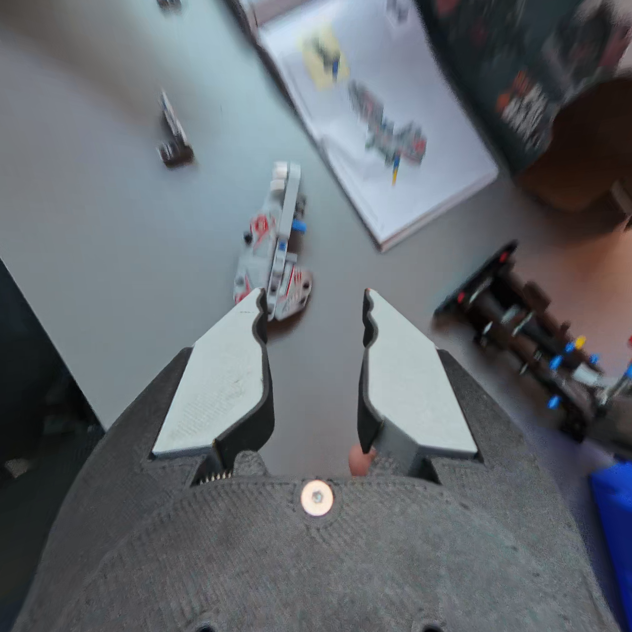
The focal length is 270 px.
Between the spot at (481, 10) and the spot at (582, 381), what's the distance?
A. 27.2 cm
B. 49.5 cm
A
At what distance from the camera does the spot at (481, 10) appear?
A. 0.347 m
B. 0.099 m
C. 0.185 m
C
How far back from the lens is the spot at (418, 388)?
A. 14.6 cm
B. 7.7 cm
B
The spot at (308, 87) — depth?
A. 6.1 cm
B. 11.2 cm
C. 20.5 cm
C
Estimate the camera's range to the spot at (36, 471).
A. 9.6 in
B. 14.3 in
A
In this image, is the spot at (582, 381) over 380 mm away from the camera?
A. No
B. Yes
A
